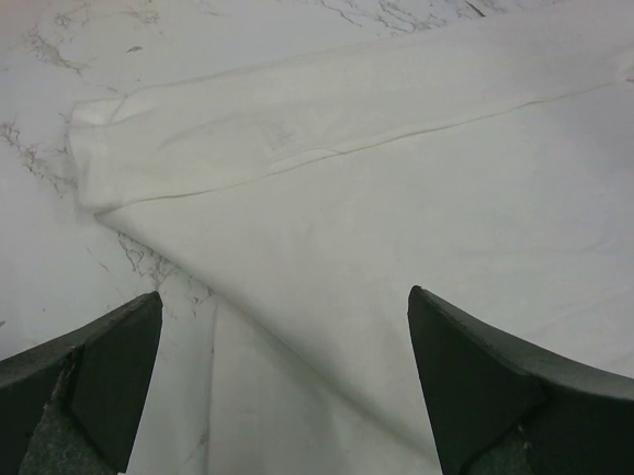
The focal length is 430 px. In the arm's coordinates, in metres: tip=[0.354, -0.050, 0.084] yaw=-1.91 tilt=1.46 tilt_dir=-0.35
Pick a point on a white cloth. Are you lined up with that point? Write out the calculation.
White cloth: pixel (474, 142)
Going straight down, the gripper lands at: (283, 367)
Error right in the image ≈ 0.131 m
Error up in the image ≈ 0.154 m
Image right, in the arm's axes = (cos(yaw), sin(yaw)) = (cos(-1.91), sin(-1.91)) = (-0.333, -0.943)
Image up, in the arm's axes = (-sin(yaw), cos(yaw)) = (0.943, -0.333)
Move = error right × image right + error up × image up = 0.131 × (-0.333, -0.943) + 0.154 × (0.943, -0.333) = (0.102, -0.175) m
New position = tip + move = (0.354, -0.050) + (0.102, -0.175) = (0.456, -0.225) m
Distance to move = √(0.102² + (-0.175)²) = 0.203 m
Lined up (within 0.02 m)? 0.203 ≥ 0.02, so no
